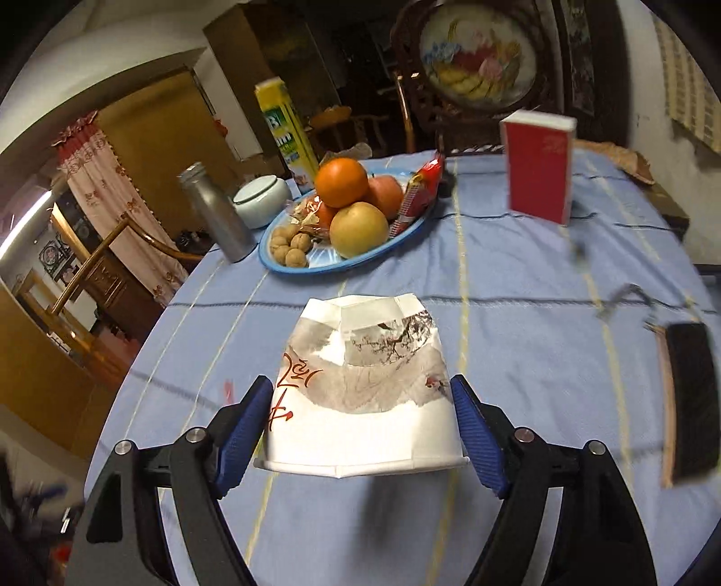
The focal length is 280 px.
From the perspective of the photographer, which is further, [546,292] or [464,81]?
[464,81]

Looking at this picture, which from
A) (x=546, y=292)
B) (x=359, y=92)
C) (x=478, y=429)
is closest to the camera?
(x=478, y=429)

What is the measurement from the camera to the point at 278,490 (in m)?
0.205

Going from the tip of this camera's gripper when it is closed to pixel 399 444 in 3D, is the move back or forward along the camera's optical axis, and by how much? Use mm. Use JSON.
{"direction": "back", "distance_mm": 42}

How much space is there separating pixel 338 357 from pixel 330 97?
11.256ft

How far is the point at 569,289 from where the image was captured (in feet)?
0.799

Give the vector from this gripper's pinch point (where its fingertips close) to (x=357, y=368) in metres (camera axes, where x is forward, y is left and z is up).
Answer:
(-0.020, 0.003, 0.012)

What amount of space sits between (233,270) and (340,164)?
29.5 cm

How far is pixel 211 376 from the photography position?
0.325 meters

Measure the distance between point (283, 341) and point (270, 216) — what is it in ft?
1.073

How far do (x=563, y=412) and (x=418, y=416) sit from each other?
0.174 m

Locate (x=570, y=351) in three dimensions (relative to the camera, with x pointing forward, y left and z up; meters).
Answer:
(0.204, -0.196, -0.041)

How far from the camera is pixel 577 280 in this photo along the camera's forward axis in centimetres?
24.7

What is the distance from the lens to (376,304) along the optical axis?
134 millimetres

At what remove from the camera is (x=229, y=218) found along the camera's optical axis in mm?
454

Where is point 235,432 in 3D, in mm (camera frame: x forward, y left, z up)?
(73, 39, -39)

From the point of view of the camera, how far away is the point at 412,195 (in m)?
0.339

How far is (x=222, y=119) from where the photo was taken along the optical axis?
184.6cm

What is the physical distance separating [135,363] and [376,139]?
1999 millimetres

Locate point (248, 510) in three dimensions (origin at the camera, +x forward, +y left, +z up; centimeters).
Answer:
(19.4, 10.8, -19.3)

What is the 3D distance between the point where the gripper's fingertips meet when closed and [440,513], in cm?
13.5

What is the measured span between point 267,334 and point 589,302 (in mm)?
389

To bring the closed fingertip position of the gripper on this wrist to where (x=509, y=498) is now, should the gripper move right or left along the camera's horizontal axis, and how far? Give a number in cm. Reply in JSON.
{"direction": "right", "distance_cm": 3.5}

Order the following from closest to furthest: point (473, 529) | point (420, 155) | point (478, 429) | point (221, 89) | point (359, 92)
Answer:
1. point (478, 429)
2. point (473, 529)
3. point (420, 155)
4. point (221, 89)
5. point (359, 92)

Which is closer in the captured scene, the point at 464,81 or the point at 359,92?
the point at 464,81

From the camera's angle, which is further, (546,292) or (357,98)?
(357,98)

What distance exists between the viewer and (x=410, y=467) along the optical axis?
82 millimetres
